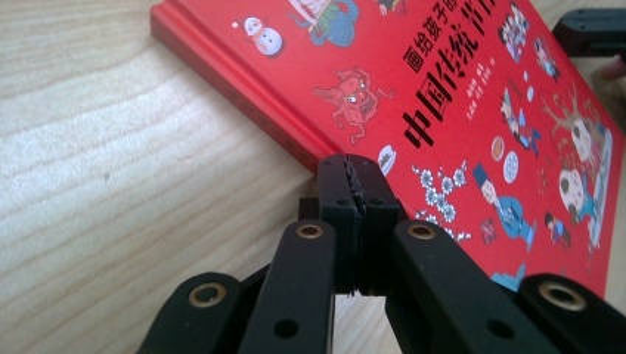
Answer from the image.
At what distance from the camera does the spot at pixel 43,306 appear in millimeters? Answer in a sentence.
From the look of it, the spot at pixel 43,306 is 74 mm from the camera.

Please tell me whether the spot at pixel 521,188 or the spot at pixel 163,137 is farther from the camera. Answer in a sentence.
In this photo, of the spot at pixel 521,188 and the spot at pixel 163,137, the more distant one is the spot at pixel 521,188.

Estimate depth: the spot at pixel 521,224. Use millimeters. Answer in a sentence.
The spot at pixel 521,224 appears at a camera distance of 149 mm.

